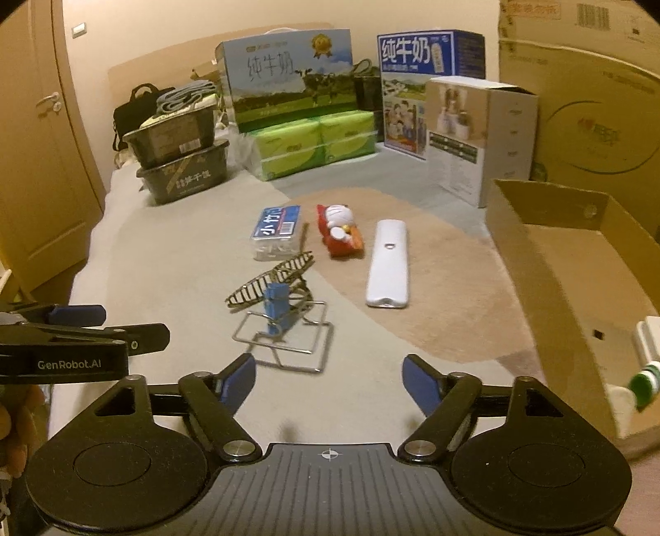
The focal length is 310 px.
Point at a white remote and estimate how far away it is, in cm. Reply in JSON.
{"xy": [388, 272], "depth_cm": 29.8}
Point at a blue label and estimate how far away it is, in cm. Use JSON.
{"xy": [278, 222], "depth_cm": 35.8}
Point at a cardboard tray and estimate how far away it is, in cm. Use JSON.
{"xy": [583, 265], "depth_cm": 28.2}
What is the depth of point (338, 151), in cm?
58.4
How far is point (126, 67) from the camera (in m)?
0.999
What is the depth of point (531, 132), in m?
0.359
